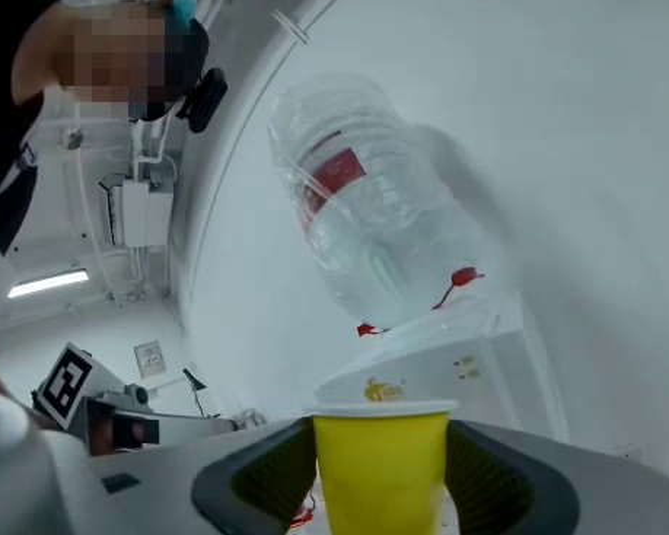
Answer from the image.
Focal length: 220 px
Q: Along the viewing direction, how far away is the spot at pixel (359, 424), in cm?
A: 7.8 cm
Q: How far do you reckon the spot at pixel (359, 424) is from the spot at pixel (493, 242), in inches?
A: 15.5 in
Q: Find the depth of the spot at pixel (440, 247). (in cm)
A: 24.9 cm
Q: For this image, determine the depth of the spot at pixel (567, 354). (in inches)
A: 8.9 in
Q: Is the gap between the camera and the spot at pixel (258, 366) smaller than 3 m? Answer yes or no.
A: yes
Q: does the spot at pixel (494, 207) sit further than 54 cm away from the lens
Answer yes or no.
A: no
